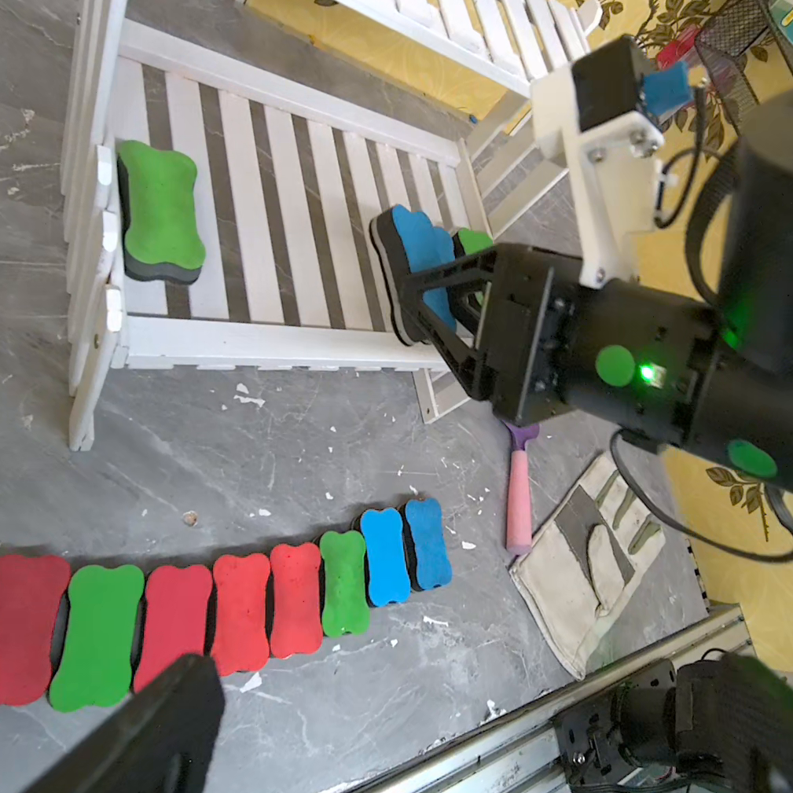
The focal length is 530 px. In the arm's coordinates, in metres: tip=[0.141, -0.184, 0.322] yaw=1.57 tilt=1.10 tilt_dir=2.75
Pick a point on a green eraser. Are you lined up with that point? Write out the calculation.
Green eraser: pixel (164, 248)
Going straight down, the gripper lands at: (140, 690)
Gap right in the image: about -0.062 m (measured parallel to the ground, though from here the point appears right of the landing spot)
Gap up in the image: about 0.186 m
Image right, in the arm's axes = (cos(yaw), sin(yaw)) = (cos(1.57), sin(1.57)) = (0.001, 1.000)
Image up, in the arm's axes = (-sin(yaw), cos(yaw)) = (-1.000, 0.001)
Move = gap right * image right + gap up * image up = -0.062 * (0.001, 1.000) + 0.186 * (-1.000, 0.001) = (-0.186, -0.062) m
Goal = tip + move = (0.141, -0.184) + (-0.186, -0.062) = (-0.045, -0.246) m
Distance to move = sqrt((-0.186)^2 + (-0.062)^2) = 0.196 m
Lined up (within 0.02 m)? 0.196 >= 0.02, so no
